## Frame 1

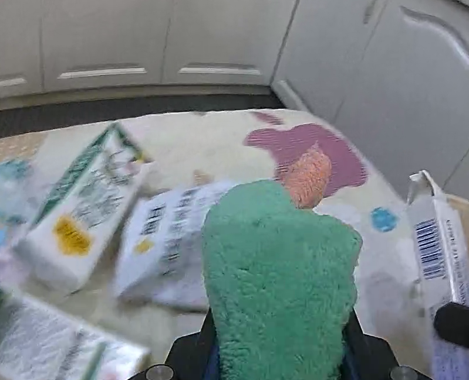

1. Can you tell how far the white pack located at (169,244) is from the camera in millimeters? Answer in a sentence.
In this image, the depth of the white pack located at (169,244) is roughly 219mm.
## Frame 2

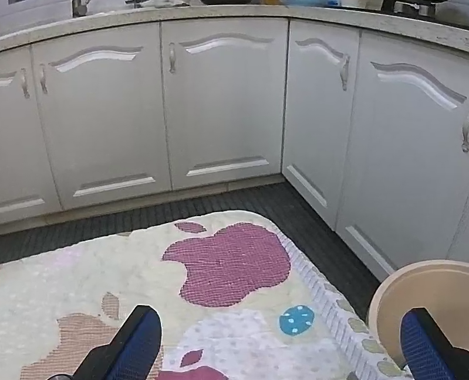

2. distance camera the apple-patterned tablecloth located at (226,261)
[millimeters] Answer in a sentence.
The depth of the apple-patterned tablecloth located at (226,261) is 365mm.
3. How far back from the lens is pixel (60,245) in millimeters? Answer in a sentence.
As far as I can tell, pixel (60,245) is 1225mm from the camera.
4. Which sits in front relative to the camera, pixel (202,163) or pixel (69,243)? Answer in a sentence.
The nearer to the camera, of pixel (202,163) and pixel (69,243), is pixel (69,243).
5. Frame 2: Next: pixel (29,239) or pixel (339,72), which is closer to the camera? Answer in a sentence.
Of pixel (339,72) and pixel (29,239), the one nearer the lens is pixel (339,72).
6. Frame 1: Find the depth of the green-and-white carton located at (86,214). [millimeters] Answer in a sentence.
The depth of the green-and-white carton located at (86,214) is 216mm.
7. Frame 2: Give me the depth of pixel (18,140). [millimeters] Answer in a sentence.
The z-distance from the camera to pixel (18,140) is 1155mm.
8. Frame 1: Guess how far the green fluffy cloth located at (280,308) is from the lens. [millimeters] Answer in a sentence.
The range from the camera to the green fluffy cloth located at (280,308) is 89mm.
